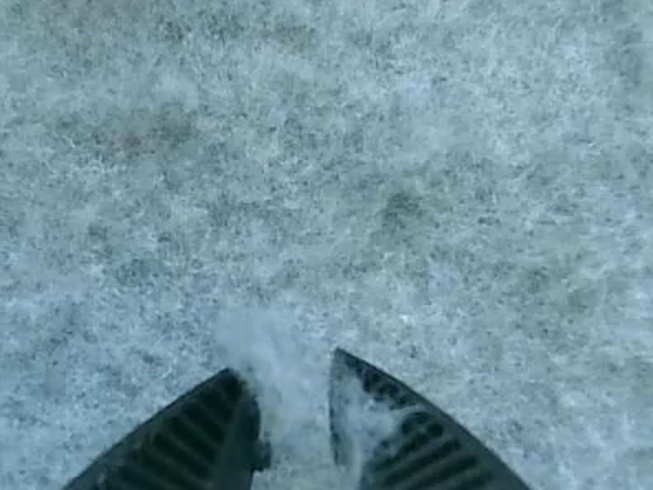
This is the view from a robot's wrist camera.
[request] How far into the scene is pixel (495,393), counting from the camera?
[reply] 133 millimeters.
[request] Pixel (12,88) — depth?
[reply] 139 millimeters.
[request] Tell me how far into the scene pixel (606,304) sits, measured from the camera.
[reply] 134 millimeters.
